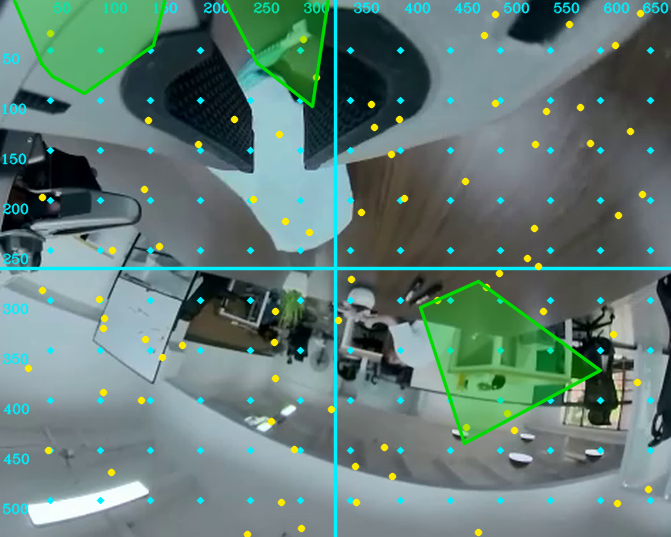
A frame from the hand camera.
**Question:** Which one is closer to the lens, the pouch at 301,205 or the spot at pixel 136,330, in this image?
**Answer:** The pouch at 301,205

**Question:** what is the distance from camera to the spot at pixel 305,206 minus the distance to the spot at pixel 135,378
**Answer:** Roughly -6.1 ft

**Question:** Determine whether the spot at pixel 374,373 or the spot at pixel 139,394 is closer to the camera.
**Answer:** The spot at pixel 139,394

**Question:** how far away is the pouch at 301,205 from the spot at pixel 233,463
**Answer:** Roughly 11.0 ft

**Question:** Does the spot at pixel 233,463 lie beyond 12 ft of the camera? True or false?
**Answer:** False

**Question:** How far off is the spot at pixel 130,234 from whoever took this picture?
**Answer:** Roughly 6.5 ft

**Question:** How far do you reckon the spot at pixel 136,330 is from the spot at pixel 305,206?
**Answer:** Roughly 8.2 ft

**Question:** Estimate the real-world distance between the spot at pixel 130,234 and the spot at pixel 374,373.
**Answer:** Roughly 15.0 ft

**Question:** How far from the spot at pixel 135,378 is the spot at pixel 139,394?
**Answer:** Roughly 1.1 ft

